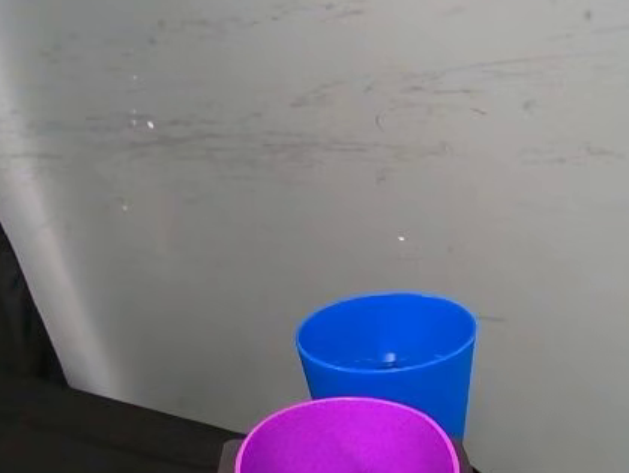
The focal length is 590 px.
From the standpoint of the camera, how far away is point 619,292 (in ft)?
1.818

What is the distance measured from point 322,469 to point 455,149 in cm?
47.3

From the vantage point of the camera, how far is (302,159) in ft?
2.156

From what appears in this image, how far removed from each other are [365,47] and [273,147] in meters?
0.154

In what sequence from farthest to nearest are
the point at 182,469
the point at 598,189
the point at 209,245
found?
the point at 209,245 > the point at 598,189 > the point at 182,469

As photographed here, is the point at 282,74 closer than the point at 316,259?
Yes

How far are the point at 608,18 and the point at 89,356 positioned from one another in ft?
2.904

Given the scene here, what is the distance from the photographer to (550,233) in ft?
1.848

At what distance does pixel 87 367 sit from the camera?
39.30 inches

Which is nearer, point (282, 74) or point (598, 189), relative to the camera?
point (598, 189)

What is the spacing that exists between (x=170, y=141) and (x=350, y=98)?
0.251 m

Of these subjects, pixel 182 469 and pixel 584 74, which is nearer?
pixel 182 469

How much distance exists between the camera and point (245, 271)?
75.8cm

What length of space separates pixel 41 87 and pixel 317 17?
1.402ft

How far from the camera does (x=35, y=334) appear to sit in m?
0.863

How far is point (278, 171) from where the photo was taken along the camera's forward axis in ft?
2.223

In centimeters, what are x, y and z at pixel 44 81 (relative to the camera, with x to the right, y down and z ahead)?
(-36.3, -20.7, 79.1)

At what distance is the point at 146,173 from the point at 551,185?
19.36 inches

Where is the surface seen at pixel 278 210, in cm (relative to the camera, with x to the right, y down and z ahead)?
(-4.3, -2.9, 69.9)

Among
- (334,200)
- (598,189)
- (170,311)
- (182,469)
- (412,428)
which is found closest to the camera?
(412,428)

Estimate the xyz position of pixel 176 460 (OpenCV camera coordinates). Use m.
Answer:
(-0.100, 0.162, 0.417)

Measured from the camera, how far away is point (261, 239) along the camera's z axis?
72.5 centimetres

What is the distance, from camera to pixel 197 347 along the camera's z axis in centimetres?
86.2
